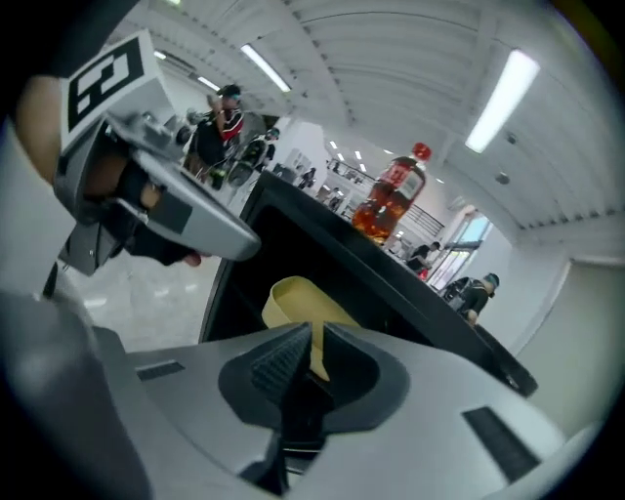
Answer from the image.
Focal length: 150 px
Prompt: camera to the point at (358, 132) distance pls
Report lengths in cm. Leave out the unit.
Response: 242

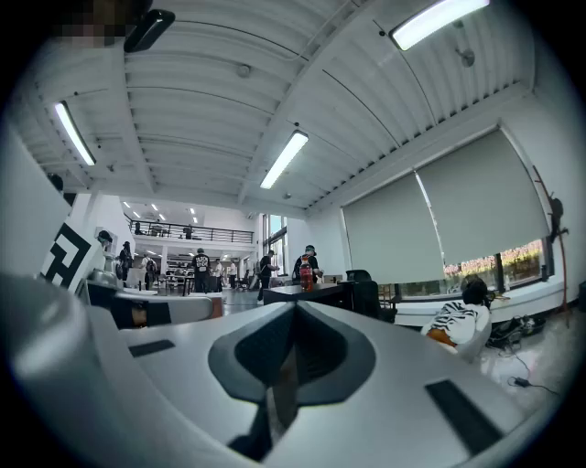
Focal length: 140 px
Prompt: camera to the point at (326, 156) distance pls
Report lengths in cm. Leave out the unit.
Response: 207

